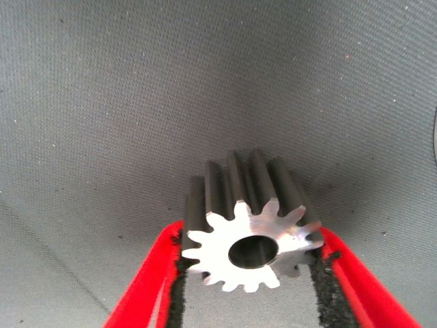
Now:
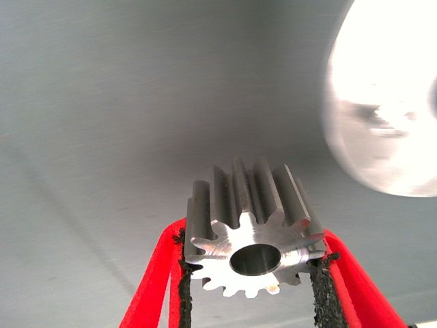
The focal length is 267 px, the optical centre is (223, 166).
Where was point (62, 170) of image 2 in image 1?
[30, 190]
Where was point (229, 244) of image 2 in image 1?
moved
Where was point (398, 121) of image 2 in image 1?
out of view
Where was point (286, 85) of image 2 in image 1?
[384, 70]
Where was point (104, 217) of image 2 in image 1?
[93, 252]
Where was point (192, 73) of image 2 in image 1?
[242, 43]
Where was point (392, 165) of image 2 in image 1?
out of view
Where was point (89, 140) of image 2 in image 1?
[71, 146]
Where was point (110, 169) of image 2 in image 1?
[104, 190]
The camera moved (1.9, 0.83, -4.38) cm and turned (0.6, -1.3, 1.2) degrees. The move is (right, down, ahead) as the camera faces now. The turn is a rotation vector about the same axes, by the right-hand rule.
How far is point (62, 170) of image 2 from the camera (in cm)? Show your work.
Match in image 1: (30, 190)
Lens distortion: small
With the camera's turn undone = (30, 190) rotated by (-0.6, 1.3, -1.2) degrees = (39, 196)
Parallax in y = 196 - 170 = 26 px
Pixels from centre = 196 - 166 = 30 px
Depth = (focal length * move down - pixels from centre * move ahead) / parallax = (267 * 0.83 - 30 * (-4.38)) / 26 = (221.61 - (-131.4)) / 26 = 353.01 / 26 = 13.6 cm
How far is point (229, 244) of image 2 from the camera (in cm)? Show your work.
Match in image 1: it moved, so can't triangulate
Depth ~ 7.2 cm
